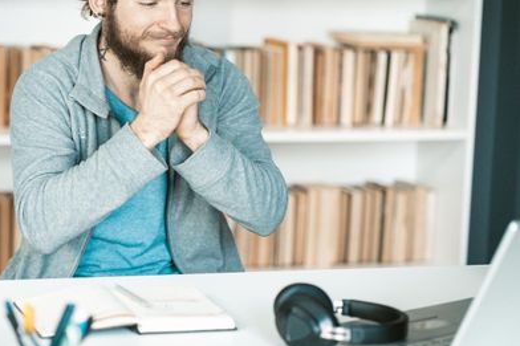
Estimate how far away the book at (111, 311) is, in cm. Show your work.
Opposite edges: (19, 313), (217, 304)
Physical size ≈ 31.7 cm
Size in the image = √((217 - 19)² + (313 - 304)²) = 198 px
Focal length ≈ 1710 px
Distance from the camera = focal length · physical size / size in the image = 1710 · 31.7 / 198 = 273.8 cm
